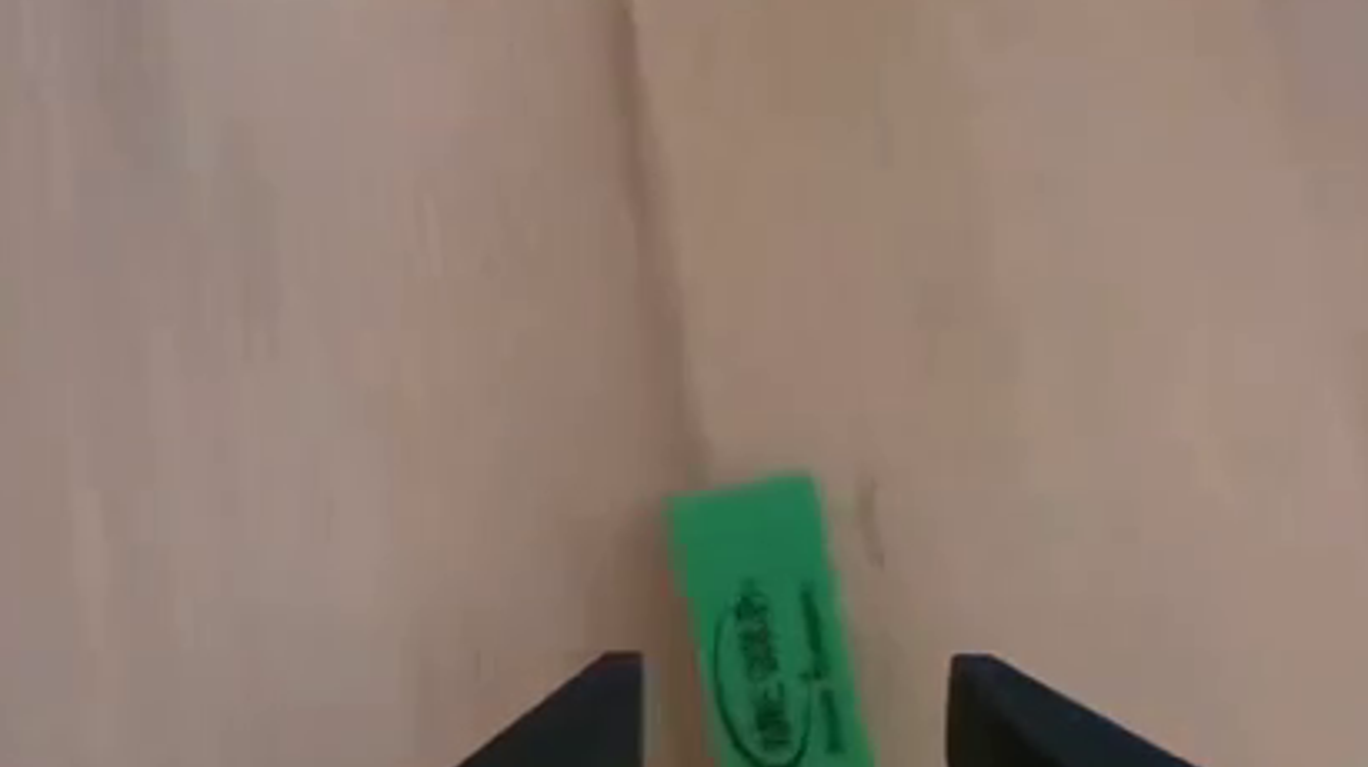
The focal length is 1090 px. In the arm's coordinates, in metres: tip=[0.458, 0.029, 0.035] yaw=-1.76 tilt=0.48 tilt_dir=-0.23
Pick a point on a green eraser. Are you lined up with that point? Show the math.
Green eraser: pixel (769, 661)
Spot straight below the gripper: (787, 686)
Gap right in the image ≈ -0.003 m
Gap up in the image ≈ 0.003 m
Image right, in the arm's axes = (cos(yaw), sin(yaw)) = (cos(-1.76), sin(-1.76)) = (-0.188, -0.982)
Image up, in the arm's axes = (-sin(yaw), cos(yaw)) = (0.982, -0.188)
Move = gap right × image right + gap up × image up = -0.003 × (-0.188, -0.982) + 0.003 × (0.982, -0.188) = (0.004, 0.002) m
Goal = tip + move = (0.458, 0.029) + (0.004, 0.002) = (0.462, 0.031) m
Length of the move = √(0.004² + 0.002²) = 0.004 m
Lined up (within 0.02 m)? 0.004 < 0.02, so yes
